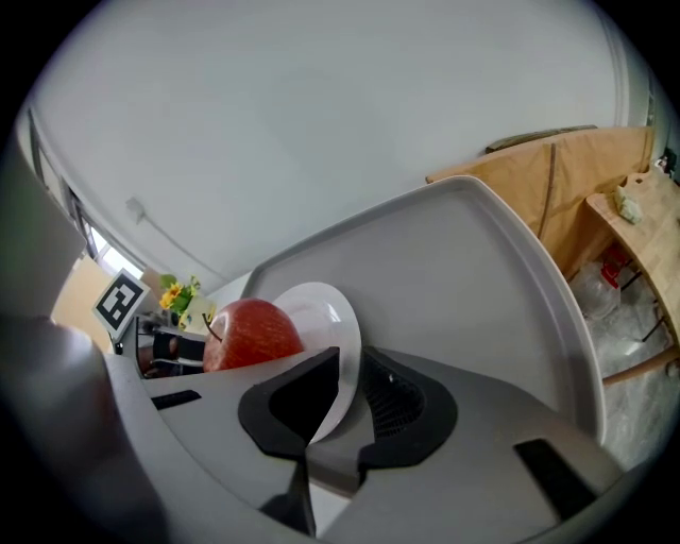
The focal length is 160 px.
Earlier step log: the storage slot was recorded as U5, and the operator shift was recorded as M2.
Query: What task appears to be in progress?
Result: Possibly handling an apple and a plate
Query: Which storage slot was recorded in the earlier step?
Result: The storage slot was recorded as U5.
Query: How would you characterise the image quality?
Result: Strong fisheye distortion with dark corners
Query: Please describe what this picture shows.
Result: A wide-angle view shows a gripper with black fingertips in front of a red apple, a white plate and a large grey tray, with yellow flowers, a black-and-white marker and wooden furniture in the background.
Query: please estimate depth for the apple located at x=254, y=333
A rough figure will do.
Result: Roughly 4 inches from the viewpoint.
